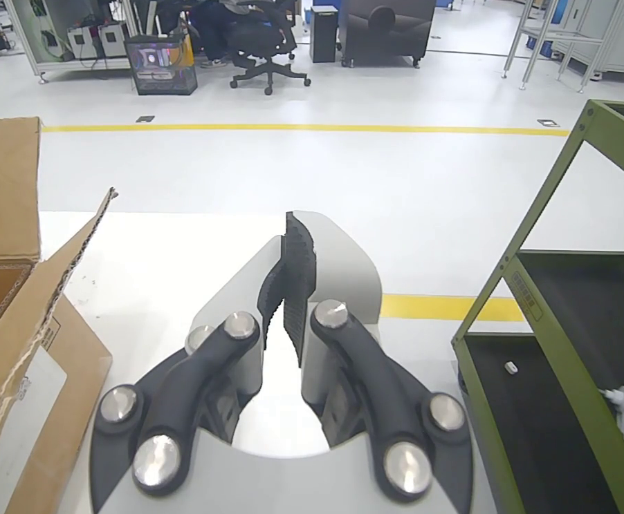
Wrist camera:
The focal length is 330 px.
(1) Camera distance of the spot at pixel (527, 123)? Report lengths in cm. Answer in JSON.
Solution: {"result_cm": 227.0}
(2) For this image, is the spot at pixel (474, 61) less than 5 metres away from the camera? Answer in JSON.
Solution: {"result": true}
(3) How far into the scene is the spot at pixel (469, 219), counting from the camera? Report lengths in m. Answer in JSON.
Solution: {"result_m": 1.528}
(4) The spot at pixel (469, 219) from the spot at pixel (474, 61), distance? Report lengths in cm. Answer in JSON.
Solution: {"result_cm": 258.3}
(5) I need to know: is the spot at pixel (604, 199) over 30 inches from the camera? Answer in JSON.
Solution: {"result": true}
